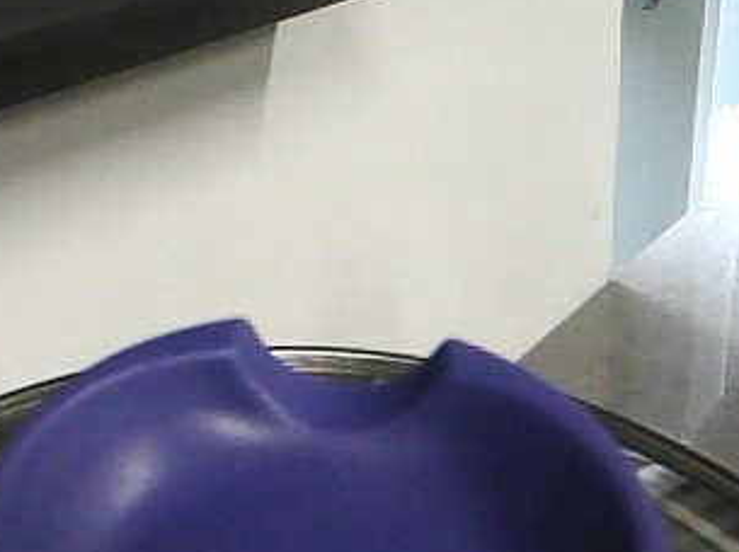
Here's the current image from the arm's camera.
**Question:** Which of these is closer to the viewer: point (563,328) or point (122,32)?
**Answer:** Going with point (122,32).

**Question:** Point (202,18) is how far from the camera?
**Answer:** Somewhere near 396 mm.

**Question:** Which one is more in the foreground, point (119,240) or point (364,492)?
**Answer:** Point (364,492) is nearer.

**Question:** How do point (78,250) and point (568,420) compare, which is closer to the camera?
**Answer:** Point (568,420) is closer to the camera.

